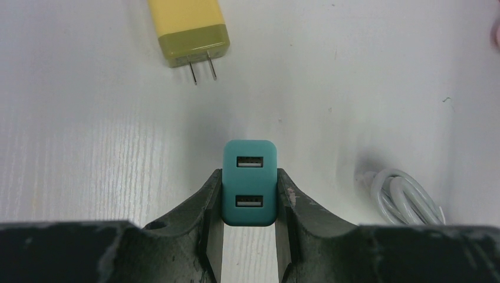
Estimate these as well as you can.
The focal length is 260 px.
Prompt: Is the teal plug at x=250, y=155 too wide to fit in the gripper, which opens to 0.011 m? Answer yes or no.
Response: yes

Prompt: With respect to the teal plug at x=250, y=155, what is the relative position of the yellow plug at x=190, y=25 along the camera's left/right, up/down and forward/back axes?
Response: 0.035 m to the left; 0.074 m up; 0.030 m forward

